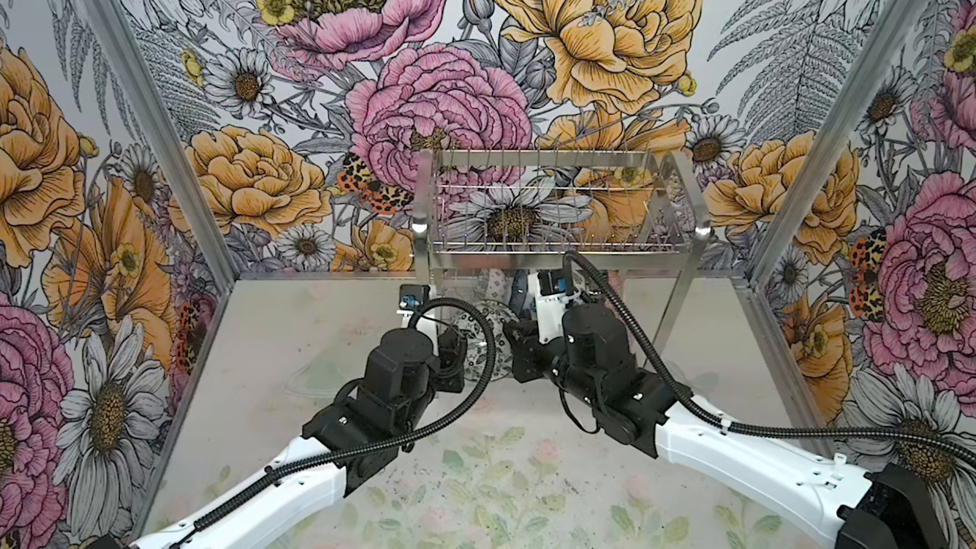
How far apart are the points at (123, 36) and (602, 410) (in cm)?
88.9
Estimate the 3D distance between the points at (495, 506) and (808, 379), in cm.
69.6
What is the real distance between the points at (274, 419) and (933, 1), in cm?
122.5
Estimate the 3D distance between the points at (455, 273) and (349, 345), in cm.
26.3
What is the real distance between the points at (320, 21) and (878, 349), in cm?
105.1
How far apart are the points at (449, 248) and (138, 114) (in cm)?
61.4
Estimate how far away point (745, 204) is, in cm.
114.6
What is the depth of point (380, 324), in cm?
113.7
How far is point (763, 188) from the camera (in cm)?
111.2
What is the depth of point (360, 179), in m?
1.075
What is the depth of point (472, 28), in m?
0.874
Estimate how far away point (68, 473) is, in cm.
77.1
